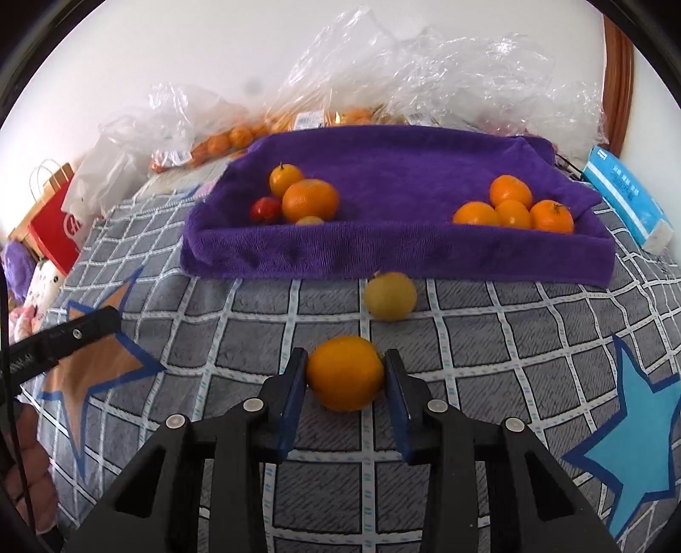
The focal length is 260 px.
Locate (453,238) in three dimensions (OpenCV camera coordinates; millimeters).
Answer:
(61, -29, 137)

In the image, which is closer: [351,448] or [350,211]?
[351,448]

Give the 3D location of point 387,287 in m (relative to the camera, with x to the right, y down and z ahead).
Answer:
(0.021, -0.001, 0.132)

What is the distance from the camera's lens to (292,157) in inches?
10.41

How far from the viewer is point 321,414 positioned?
0.365ft

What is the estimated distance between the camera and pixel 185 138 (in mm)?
285

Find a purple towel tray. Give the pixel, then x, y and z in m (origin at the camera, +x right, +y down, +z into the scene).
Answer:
(396, 255), at (0.029, -0.019, 0.147)

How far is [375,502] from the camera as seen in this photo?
0.080 m

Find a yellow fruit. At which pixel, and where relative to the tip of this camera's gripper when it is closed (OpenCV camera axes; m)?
(390, 295), offset (0.022, -0.034, 0.003)

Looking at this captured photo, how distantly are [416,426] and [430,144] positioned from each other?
0.300 metres

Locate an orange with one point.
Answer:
[344, 371]

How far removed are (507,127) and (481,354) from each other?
0.341 metres

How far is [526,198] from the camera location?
0.171 m

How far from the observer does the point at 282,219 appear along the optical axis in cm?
19.5

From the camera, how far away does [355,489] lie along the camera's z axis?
0.085m

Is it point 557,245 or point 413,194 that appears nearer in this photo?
point 557,245

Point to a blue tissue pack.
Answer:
(625, 195)

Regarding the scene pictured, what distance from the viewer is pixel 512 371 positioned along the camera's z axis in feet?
0.376

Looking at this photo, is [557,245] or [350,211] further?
[350,211]

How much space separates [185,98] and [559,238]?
40.3 centimetres

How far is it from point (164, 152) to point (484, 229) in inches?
17.74
